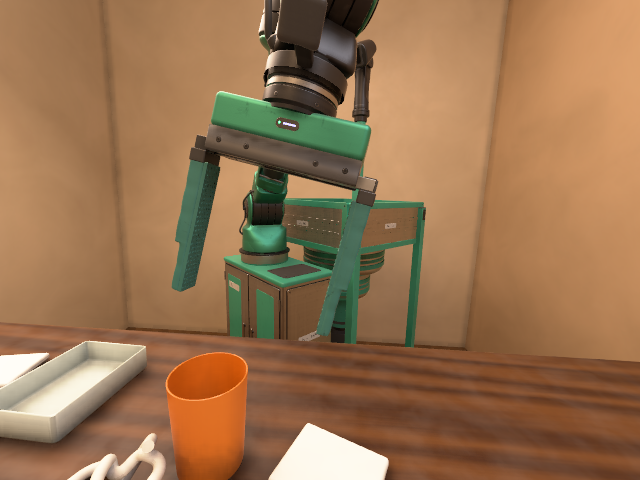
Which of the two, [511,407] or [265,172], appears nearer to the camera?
[511,407]

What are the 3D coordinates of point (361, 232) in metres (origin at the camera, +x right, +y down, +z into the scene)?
(0.034, -0.006, 0.232)

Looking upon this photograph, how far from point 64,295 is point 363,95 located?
1884 millimetres

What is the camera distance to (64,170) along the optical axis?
1.543 metres

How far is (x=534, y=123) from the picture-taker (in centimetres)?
135.7

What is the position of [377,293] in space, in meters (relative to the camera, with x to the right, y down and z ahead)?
(0.396, 0.369, 1.934)

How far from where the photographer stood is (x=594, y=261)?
101.4cm

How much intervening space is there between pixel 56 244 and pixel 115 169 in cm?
63.1

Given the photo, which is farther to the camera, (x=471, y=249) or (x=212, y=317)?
(x=212, y=317)

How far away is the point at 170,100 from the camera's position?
5.935ft

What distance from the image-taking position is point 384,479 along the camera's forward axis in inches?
10.96

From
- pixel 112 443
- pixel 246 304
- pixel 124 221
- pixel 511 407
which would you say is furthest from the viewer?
pixel 124 221

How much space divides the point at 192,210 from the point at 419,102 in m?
1.839

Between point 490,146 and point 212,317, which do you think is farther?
point 212,317

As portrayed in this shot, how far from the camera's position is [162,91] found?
180.3 cm

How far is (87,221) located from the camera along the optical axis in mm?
1700

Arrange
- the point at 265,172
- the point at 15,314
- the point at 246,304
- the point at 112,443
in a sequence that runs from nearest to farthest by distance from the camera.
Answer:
the point at 112,443 → the point at 265,172 → the point at 246,304 → the point at 15,314

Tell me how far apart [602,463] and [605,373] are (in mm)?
237

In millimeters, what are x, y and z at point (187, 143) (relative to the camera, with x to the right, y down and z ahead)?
(-872, -635, 1846)

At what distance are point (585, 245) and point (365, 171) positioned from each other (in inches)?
44.56

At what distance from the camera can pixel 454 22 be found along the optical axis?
1646 millimetres

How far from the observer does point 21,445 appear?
0.306 meters

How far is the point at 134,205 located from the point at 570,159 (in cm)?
243.1
